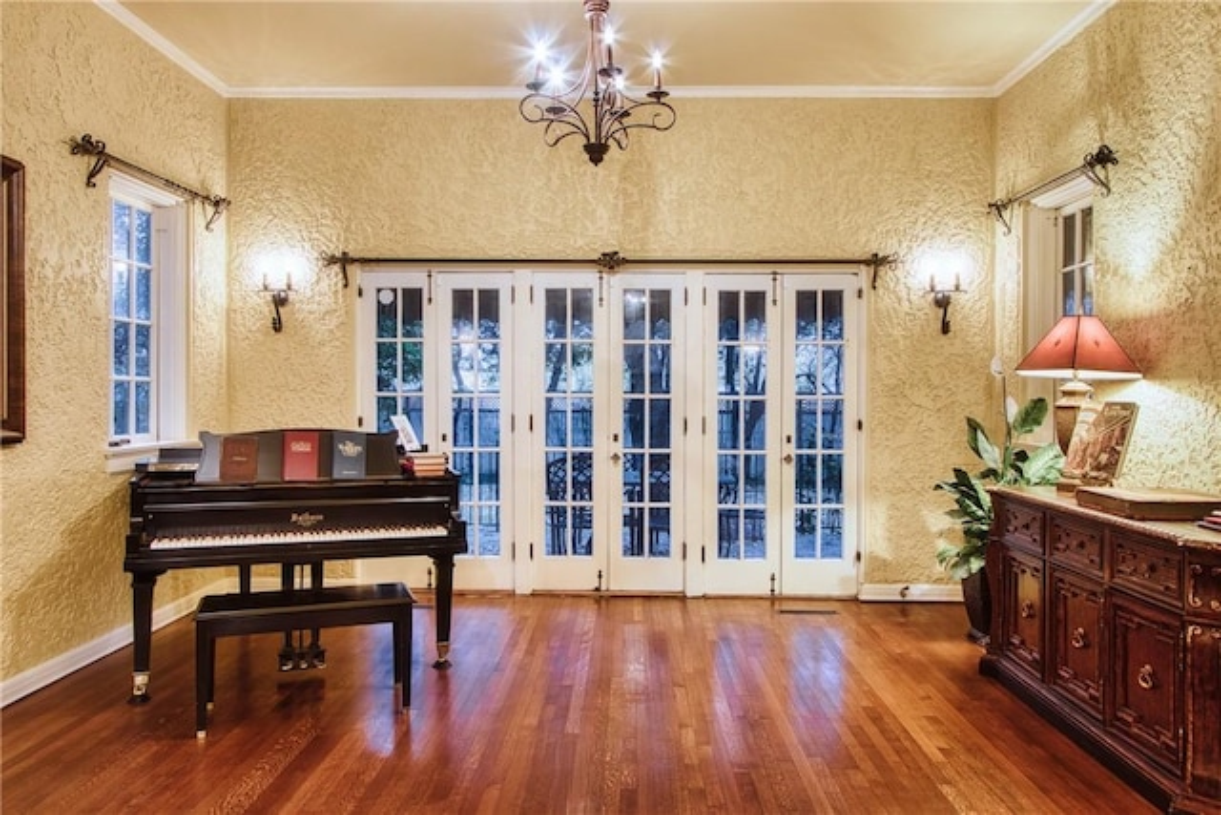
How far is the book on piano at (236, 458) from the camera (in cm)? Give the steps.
Edges: (238, 434), (238, 483)
Actual size ≈ 23.0 cm
Apparent size = 483 - 434 = 49 px
Focal length ≈ 780 px
Depth = focal length · actual size / apparent size = 780 · 23.0 / 49 = 366.1 cm
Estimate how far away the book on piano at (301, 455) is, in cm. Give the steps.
Edges: (301, 430), (301, 481)
Actual size ≈ 24.8 cm
Apparent size = 481 - 430 = 51 px
Depth = focal length · actual size / apparent size = 780 · 24.8 / 51 = 379.3 cm
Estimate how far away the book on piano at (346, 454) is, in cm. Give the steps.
Edges: (348, 430), (348, 479)
Actual size ≈ 24.1 cm
Apparent size = 479 - 430 = 49 px
Depth = focal length · actual size / apparent size = 780 · 24.1 / 49 = 383.6 cm
